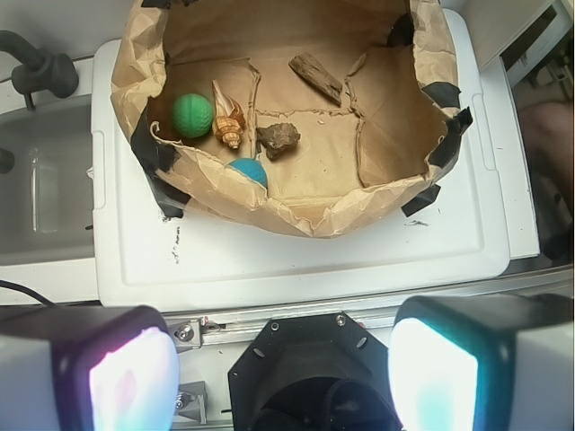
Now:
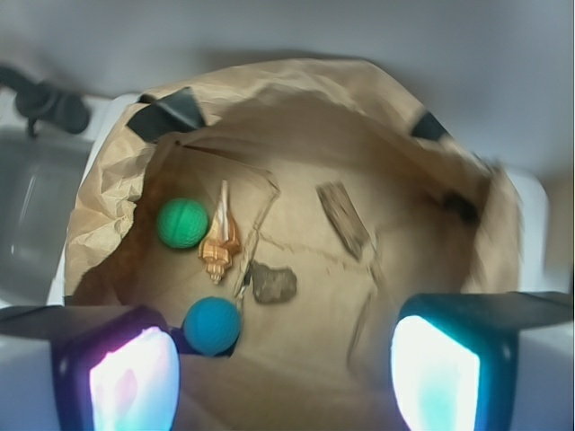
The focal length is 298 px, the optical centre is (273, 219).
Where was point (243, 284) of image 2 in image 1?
[256, 150]
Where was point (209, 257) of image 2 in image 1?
[224, 126]
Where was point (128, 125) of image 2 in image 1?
[142, 6]
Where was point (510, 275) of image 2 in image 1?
[436, 16]
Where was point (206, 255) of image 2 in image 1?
[221, 126]
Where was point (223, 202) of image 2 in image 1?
[218, 93]
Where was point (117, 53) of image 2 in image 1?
[98, 0]
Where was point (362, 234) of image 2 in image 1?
[335, 83]
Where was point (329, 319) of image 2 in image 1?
[332, 154]
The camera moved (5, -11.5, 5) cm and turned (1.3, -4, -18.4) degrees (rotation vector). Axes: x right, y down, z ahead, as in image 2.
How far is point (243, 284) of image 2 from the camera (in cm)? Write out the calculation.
In image 1: (256, 150)
Lens distortion: small
Without the rotation = (256, 150) rotated by (-1.3, 4, 18.4) degrees = (298, 158)
Shift in y = 158 - 284 = -126 px
Pixels from centre = 158 - 219 = -61 px
Depth = (focal length * move down - pixels from centre * move ahead) / shift = (298 * (-11.5) - (-61) * 5) / (-126) = (-3427 - (-305)) / (-126) = -3122 / (-126) = 24.8 cm
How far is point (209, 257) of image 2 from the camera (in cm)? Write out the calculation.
In image 1: (224, 126)
Lens distortion: small
Without the rotation = (224, 126) rotated by (-1.3, 4, 18.4) degrees = (275, 126)
Shift in y = 126 - 257 = -131 px
Pixels from centre = 126 - 219 = -93 px
Depth = (focal length * move down - pixels from centre * move ahead) / shift = (298 * (-11.5) - (-93) * 5) / (-131) = (-3427 - (-465)) / (-131) = -2962 / (-131) = 22.6 cm
